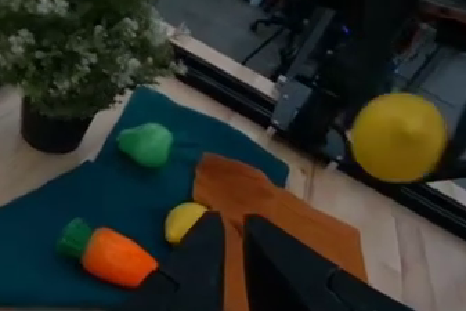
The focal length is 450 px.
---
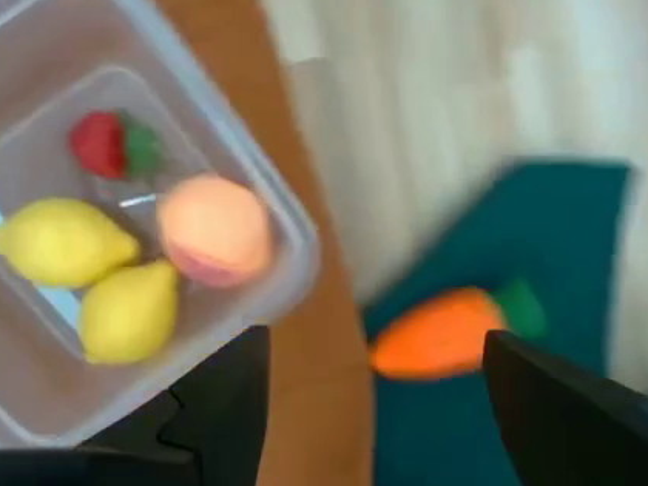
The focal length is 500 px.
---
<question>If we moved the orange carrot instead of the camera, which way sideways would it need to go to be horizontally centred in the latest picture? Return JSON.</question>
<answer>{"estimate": "left"}</answer>
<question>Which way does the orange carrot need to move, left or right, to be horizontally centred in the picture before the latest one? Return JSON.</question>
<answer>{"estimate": "right"}</answer>
